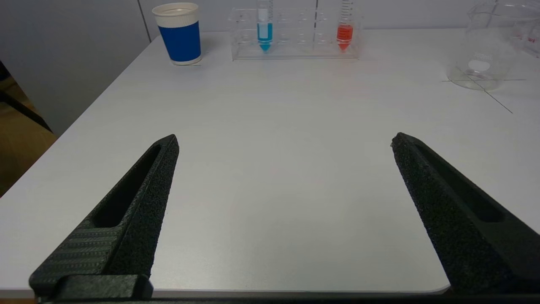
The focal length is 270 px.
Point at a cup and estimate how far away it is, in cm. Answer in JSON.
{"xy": [177, 15], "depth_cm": 44.4}
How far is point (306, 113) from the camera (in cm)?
38.2
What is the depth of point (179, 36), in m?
0.471
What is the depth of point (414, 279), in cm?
20.9
